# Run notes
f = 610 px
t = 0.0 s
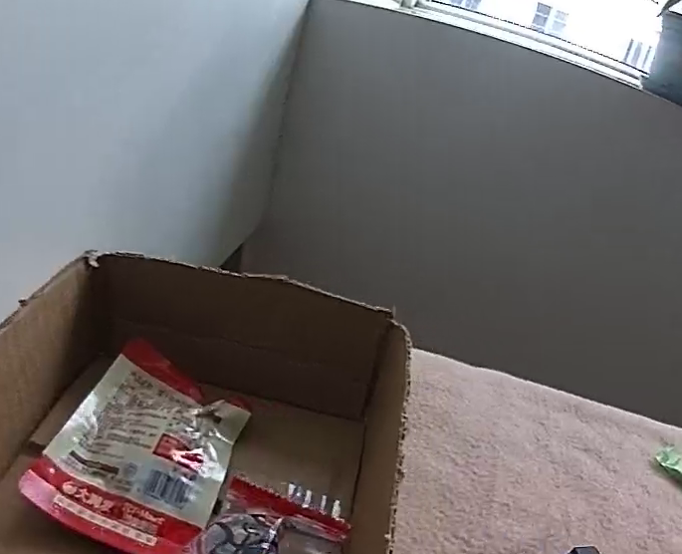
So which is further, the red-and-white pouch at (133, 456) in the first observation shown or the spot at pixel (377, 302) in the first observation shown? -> spot at pixel (377, 302) in the first observation shown
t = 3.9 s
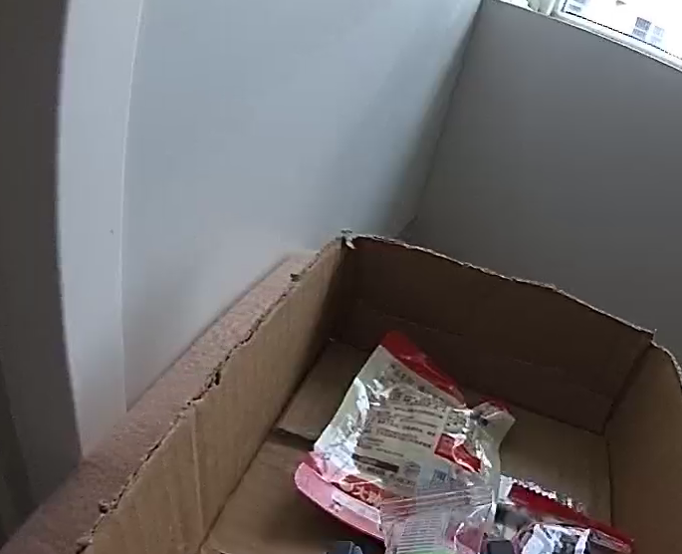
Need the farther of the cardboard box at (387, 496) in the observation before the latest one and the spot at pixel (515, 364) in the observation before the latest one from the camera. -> spot at pixel (515, 364) in the observation before the latest one
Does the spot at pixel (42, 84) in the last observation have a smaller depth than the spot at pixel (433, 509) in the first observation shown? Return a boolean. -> True
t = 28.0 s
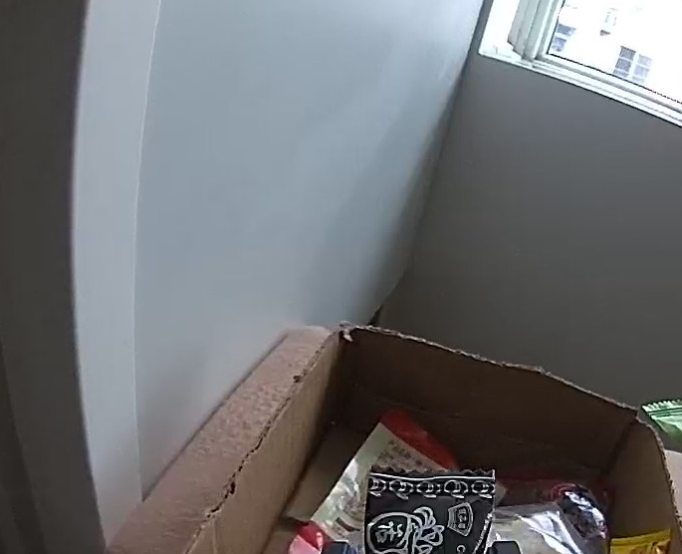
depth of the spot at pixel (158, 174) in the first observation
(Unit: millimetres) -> 494
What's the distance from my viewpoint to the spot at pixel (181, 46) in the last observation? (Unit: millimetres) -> 202
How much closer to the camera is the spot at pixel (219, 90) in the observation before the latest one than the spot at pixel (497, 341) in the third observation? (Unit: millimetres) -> 592
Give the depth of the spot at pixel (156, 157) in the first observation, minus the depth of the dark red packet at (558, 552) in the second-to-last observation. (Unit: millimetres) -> 299
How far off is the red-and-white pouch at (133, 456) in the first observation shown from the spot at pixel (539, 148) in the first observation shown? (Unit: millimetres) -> 649
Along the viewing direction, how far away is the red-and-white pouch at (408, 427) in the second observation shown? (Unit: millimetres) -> 244
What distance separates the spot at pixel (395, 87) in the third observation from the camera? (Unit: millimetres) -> 495
